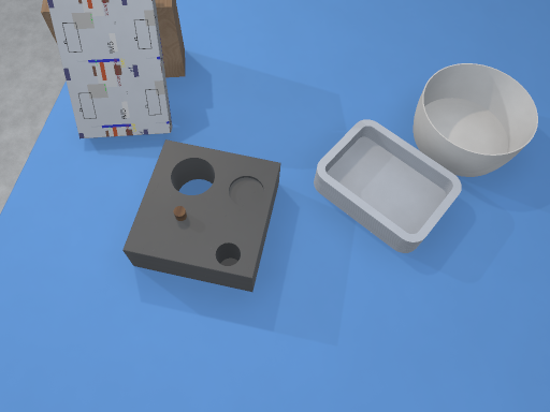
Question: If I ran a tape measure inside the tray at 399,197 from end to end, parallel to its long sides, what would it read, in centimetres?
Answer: around 12 cm

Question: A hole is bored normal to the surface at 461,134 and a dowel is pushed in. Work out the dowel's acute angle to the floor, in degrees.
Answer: around 90 degrees

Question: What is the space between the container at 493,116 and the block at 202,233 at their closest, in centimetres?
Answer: around 17 cm

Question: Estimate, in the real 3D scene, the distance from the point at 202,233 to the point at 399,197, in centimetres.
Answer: around 22 cm

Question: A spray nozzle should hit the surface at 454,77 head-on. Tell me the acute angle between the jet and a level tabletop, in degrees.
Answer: around 4 degrees

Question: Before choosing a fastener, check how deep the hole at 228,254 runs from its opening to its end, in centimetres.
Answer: around 4 cm

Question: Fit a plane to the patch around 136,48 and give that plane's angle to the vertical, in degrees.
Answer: around 36 degrees

